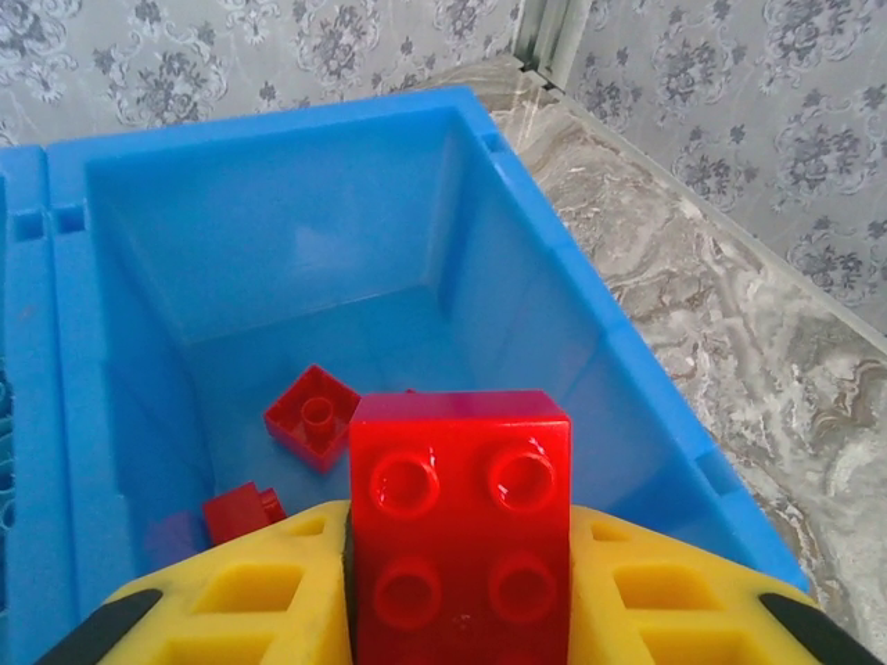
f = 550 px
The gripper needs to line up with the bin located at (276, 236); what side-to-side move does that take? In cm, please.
7.6 centimetres left
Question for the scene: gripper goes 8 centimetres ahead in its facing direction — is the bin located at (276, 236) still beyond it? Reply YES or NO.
YES
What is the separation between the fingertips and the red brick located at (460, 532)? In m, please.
About 0.019 metres
